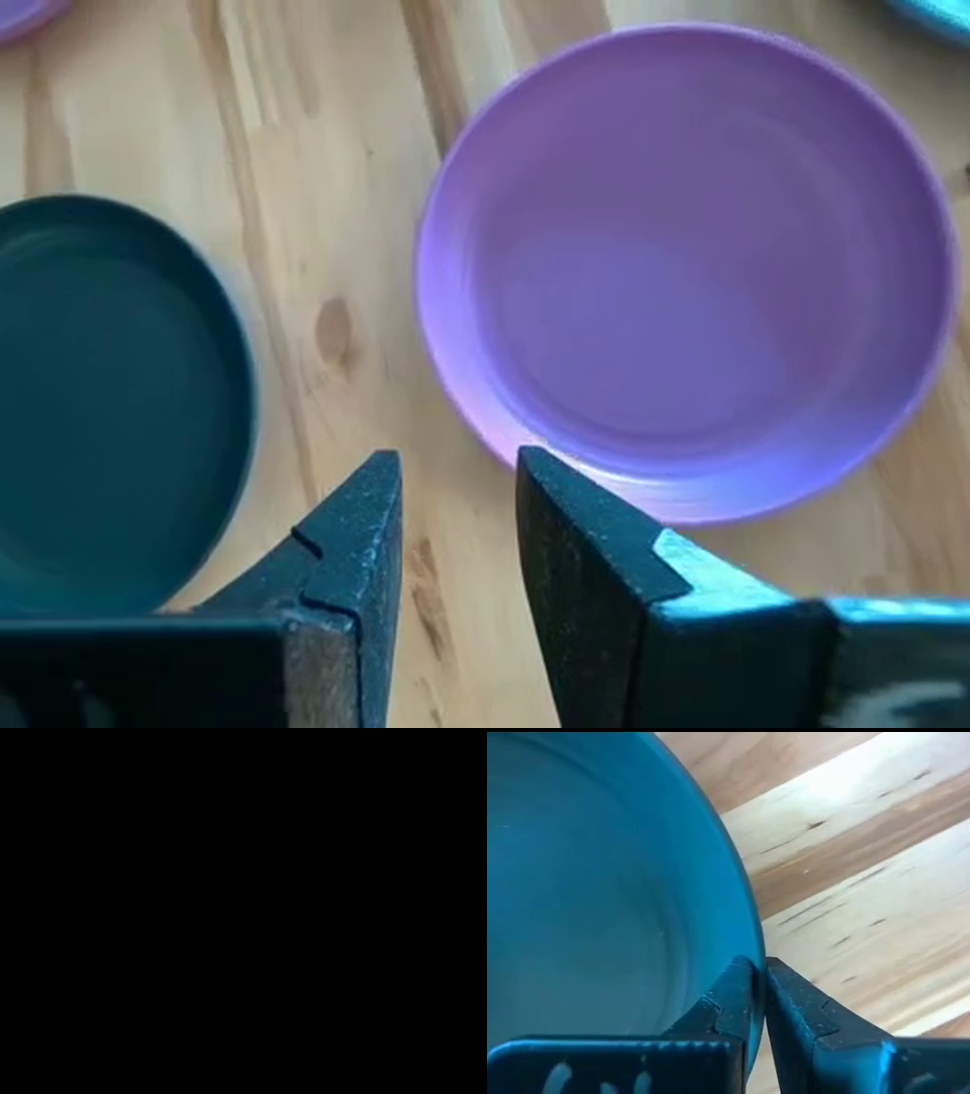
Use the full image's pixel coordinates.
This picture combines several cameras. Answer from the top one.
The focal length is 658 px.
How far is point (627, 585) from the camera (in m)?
0.064
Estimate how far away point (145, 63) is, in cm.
33.3
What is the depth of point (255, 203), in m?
0.313
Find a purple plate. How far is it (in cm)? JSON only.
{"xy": [689, 322], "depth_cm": 27.2}
